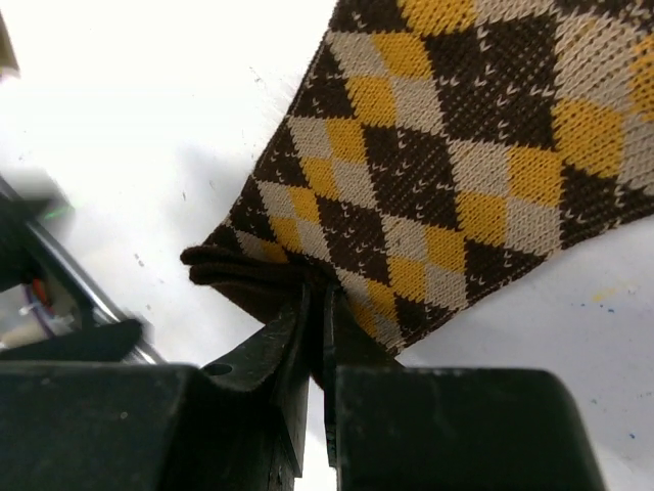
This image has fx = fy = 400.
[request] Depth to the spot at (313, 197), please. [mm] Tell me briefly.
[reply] The spot at (313, 197) sits 128mm from the camera.
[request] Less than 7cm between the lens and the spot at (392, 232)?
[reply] nope
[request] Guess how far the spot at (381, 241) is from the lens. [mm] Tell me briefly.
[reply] The depth of the spot at (381, 241) is 121mm.
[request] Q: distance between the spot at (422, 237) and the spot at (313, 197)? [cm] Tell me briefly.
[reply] Taking depth into account, the spot at (422, 237) and the spot at (313, 197) are 3.7cm apart.
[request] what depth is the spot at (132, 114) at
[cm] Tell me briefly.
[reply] From the viewpoint of this photo, the spot at (132, 114) is 18.0cm away.
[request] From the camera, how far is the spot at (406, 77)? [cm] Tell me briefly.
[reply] The estimated depth of the spot at (406, 77) from the camera is 9.3cm.
